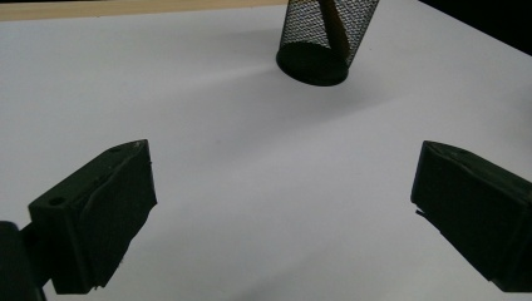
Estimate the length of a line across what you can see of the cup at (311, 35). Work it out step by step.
True size ≈ 7.8 cm
Edges: (282, 29), (359, 45)
Size in the image = √((359 - 282)² + (45 - 29)²) = 79 px
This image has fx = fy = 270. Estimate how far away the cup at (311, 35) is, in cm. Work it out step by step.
Depth = focal length × true size / size in the image = 270 × 7.8 / 79 = 26.7 cm
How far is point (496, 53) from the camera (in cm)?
43.4
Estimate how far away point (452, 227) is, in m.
0.079
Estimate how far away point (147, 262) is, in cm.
14.3
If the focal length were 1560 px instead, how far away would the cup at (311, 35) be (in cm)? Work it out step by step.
Depth = focal length × true size / size in the image = 1560 × 7.8 / 79 = 154.0 cm
